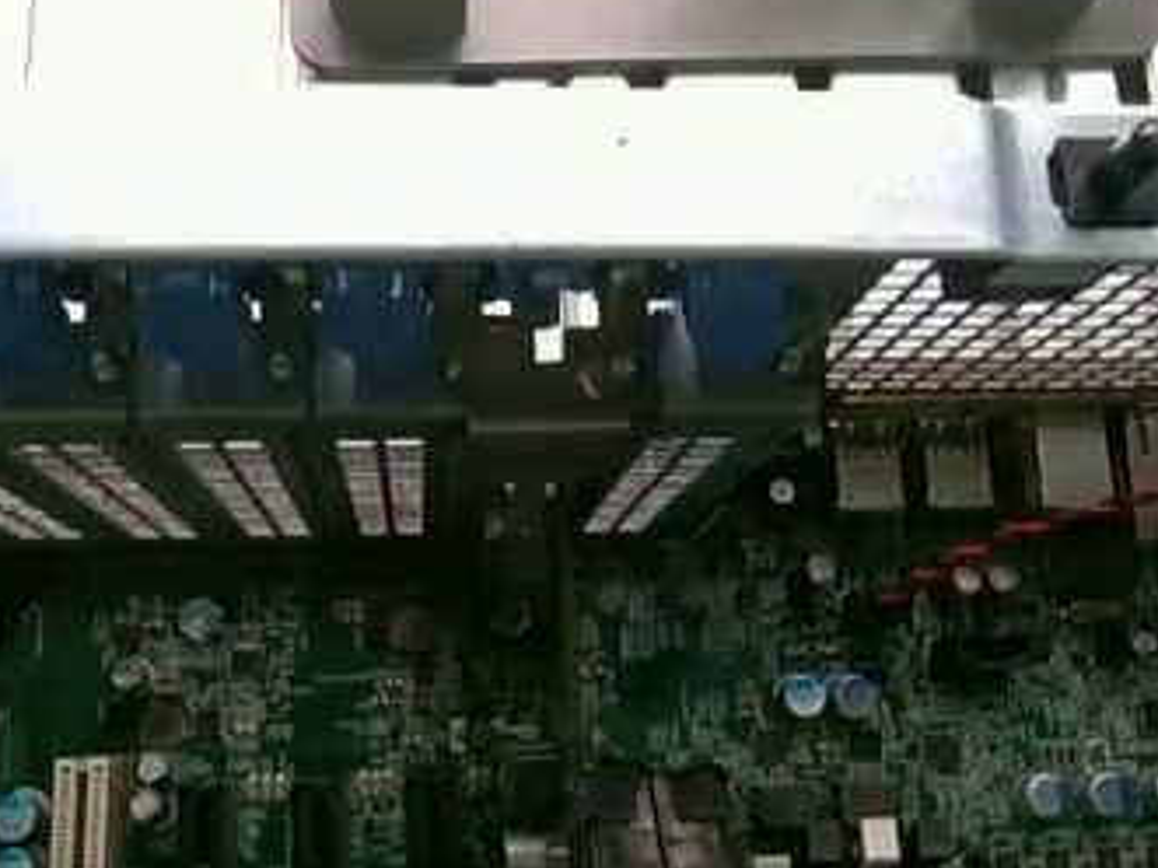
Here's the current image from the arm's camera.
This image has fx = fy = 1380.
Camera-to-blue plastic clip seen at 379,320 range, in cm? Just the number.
15.6
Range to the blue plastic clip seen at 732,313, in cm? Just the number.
15.9
